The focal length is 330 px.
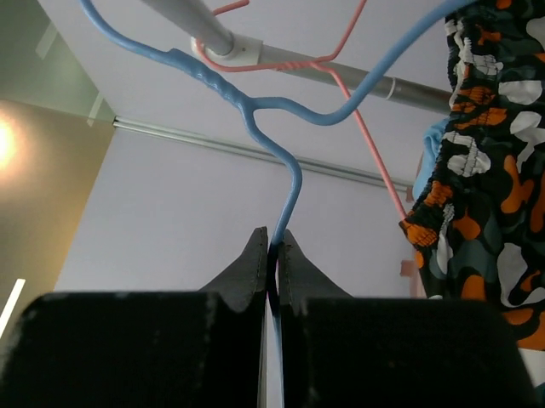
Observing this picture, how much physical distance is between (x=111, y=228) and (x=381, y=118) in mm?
721

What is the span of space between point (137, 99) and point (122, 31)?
0.220 metres

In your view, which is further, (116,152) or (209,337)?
(116,152)

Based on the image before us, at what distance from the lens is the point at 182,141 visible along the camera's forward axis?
91.8 cm

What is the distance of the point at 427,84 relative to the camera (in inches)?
22.90

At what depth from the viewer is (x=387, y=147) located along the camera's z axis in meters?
0.792

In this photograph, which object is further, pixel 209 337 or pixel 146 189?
pixel 146 189

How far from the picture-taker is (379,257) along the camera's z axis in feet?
3.024

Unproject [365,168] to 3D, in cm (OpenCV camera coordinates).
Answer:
(25.7, -7.0, 93.5)

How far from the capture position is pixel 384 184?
950 millimetres

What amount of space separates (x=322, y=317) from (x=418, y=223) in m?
0.174

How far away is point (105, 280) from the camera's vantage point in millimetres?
823

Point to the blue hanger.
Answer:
(205, 74)

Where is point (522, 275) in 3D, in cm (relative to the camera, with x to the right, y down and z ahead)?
(15.5, 5.3, 20.0)

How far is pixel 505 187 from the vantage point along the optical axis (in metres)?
0.187

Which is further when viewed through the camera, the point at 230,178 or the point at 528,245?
the point at 230,178

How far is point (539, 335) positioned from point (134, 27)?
2.297 feet

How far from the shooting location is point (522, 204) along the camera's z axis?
0.624 feet
